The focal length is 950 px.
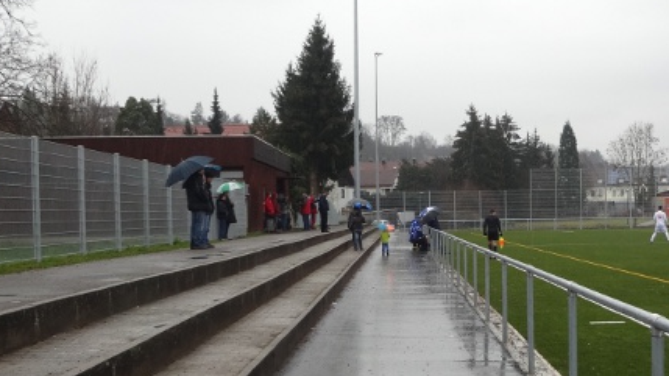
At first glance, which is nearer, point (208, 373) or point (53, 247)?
point (208, 373)

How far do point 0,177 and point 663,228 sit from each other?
3631cm

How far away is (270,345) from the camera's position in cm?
923

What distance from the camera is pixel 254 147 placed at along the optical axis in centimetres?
3854

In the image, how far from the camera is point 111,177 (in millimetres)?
18761

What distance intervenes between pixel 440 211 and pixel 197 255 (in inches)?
2140

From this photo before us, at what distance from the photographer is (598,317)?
1378 cm

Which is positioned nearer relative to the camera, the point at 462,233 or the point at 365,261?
the point at 365,261

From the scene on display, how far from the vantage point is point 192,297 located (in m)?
12.3

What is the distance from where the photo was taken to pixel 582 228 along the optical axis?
73335 millimetres

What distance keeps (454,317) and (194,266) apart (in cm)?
387

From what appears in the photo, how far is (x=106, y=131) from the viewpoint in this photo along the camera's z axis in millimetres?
72315

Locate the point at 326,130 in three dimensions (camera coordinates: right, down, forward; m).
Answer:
(-0.47, -4.16, 70.50)

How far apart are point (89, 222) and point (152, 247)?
410 cm

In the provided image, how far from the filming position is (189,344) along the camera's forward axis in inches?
358

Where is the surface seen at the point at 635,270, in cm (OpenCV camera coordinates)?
(792, 216, 2437)

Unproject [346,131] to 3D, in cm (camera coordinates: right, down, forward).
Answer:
(101, -413, 7163)

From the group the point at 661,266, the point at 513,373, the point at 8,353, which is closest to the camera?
the point at 8,353

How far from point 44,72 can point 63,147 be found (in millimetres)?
13590

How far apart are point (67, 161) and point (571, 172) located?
64.5 meters

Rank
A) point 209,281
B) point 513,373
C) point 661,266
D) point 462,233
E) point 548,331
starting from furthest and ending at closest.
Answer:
point 462,233, point 661,266, point 209,281, point 548,331, point 513,373

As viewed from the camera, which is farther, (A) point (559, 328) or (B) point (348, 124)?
(B) point (348, 124)

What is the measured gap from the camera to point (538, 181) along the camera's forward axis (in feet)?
250
